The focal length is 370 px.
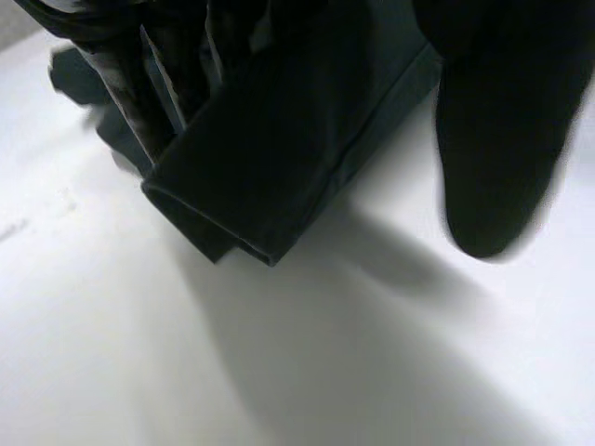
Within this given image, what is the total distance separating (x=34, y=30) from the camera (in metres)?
0.627

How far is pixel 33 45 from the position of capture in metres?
0.588

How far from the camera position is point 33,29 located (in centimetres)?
62.7

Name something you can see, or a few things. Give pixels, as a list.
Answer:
- leg hem (233, 233)

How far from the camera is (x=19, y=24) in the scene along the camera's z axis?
0.614 metres
